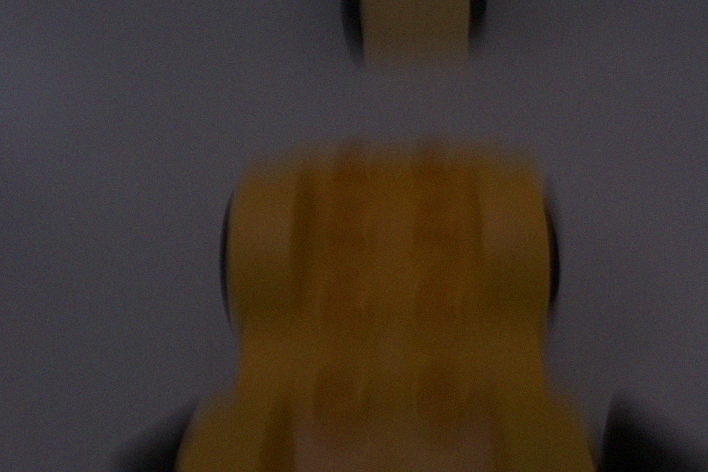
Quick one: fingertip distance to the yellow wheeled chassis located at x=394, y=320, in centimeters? About 2.2 centimetres
